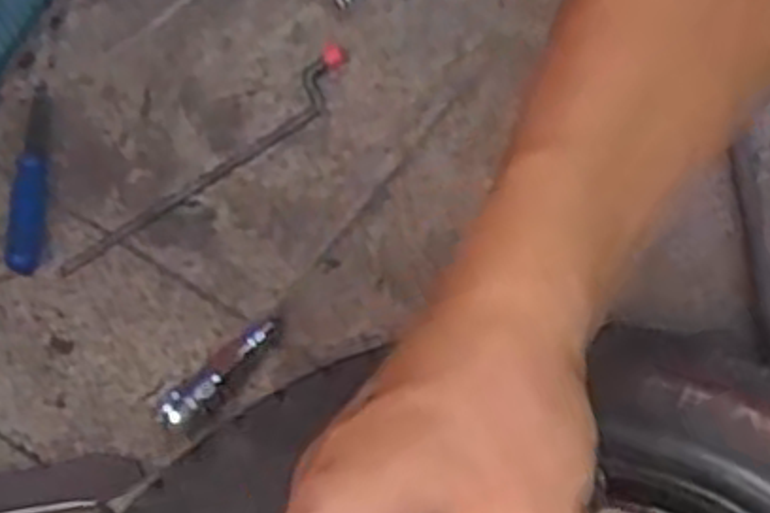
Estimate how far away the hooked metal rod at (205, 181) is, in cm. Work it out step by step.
Edges: (68, 276), (344, 49)
Physical size parallel to the image plane ≈ 17.0 cm
Size in the image = sqrt((344 - 68)^2 + (276 - 49)^2) = 357 px
Focal length ≈ 1220 px
Depth = focal length * physical size / size in the image = 1220 * 17.0 / 357 = 58.1 cm
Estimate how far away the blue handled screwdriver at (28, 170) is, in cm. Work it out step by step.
Edges: (41, 86), (22, 275)
Physical size parallel to the image plane ≈ 8.8 cm
Size in the image = sqrt((41 - 22)^2 + (275 - 86)^2) = 190 px
Depth = focal length * physical size / size in the image = 1220 * 8.8 / 190 = 56.5 cm
